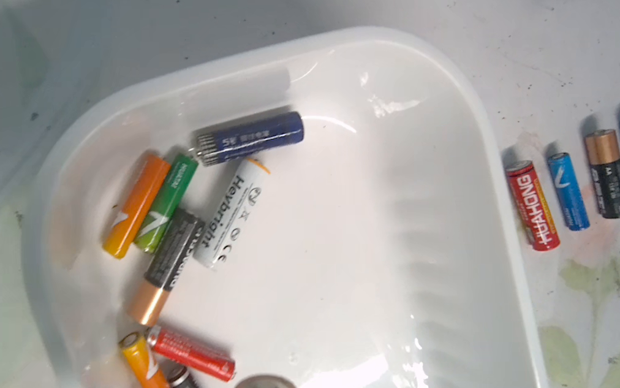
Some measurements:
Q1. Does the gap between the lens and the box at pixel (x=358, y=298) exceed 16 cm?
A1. yes

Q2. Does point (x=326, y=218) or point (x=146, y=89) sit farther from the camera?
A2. Point (x=326, y=218) is deeper.

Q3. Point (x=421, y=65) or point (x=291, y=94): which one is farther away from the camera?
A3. Probably point (x=291, y=94).

